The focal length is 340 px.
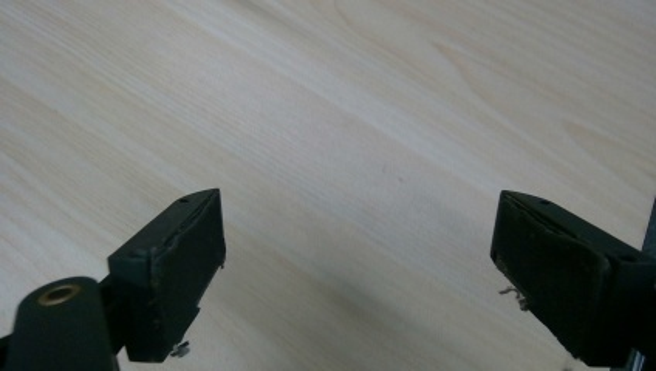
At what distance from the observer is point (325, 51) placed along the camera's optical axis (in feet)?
0.625

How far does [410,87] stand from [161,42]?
14.0 cm

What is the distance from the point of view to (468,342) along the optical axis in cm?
14.8

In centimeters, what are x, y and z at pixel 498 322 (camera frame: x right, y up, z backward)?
(7.8, -6.3, -15.2)

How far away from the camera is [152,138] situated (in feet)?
0.542

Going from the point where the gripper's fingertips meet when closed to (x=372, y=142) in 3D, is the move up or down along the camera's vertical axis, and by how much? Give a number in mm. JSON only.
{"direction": "up", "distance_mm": 28}

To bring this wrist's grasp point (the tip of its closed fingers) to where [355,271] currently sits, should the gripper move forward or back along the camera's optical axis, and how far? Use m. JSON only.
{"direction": "forward", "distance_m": 0.042}

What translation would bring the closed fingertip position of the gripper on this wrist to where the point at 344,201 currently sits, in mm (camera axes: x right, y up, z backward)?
(-1, -2, -52)

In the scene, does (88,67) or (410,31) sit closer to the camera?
(88,67)

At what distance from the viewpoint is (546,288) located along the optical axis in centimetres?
7.4

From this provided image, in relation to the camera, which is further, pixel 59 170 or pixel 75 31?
pixel 75 31

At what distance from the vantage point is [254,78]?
18.1 centimetres

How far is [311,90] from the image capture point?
182 millimetres

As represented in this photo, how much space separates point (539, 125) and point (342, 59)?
11.7cm

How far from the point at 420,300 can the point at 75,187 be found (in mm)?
167

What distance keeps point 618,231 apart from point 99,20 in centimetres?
29.8

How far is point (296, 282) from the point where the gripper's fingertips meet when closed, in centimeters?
5.8

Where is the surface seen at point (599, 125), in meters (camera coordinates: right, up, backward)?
(0.156, 0.034, -0.192)

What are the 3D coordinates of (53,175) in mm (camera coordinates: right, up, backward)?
(-128, 5, -155)

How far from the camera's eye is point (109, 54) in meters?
0.178

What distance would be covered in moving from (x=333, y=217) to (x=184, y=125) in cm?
8.8

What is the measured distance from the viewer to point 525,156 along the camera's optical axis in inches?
7.12

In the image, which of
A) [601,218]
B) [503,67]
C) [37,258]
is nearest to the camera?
[37,258]

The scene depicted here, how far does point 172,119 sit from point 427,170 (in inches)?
5.22

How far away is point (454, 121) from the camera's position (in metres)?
0.184

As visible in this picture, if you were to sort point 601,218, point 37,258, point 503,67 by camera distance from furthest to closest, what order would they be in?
point 503,67, point 601,218, point 37,258
